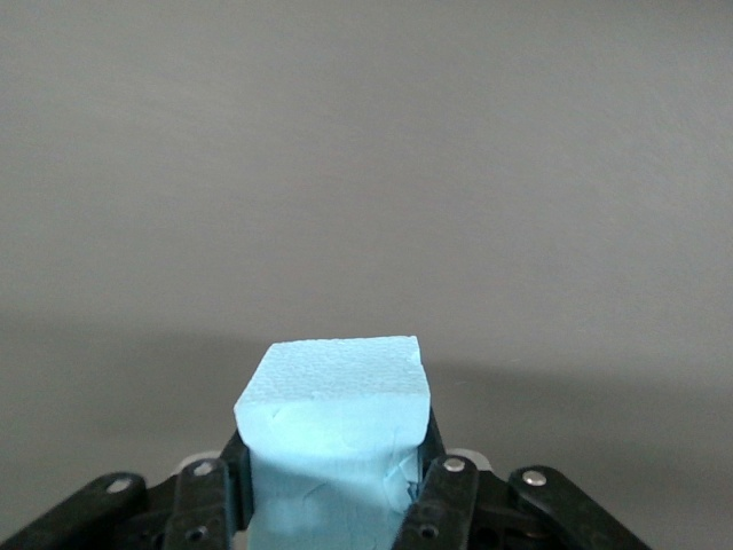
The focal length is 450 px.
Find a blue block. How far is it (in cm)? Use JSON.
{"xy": [332, 413], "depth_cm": 12.9}
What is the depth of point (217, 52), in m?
0.31
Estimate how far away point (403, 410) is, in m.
0.13
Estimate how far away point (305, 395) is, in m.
0.13
